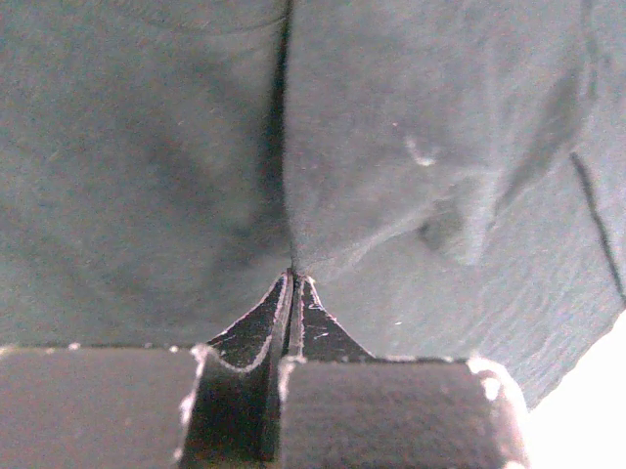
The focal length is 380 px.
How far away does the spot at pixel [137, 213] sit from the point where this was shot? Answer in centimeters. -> 15.1
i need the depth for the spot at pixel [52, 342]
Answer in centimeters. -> 16.0
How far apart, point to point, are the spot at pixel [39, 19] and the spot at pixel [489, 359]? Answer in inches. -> 16.3
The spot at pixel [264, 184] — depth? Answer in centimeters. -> 17.1
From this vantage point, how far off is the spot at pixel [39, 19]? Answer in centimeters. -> 11.1
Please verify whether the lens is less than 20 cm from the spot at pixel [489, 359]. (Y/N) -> N.
